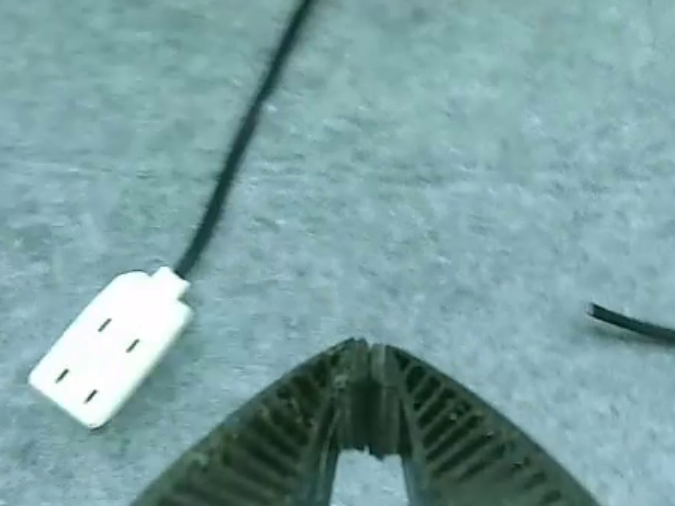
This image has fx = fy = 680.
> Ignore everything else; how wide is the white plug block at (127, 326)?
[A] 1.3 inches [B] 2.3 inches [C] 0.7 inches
A
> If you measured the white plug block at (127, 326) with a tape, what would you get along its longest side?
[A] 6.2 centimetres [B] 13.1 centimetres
A
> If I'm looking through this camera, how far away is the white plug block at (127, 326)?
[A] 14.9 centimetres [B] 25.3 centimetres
B
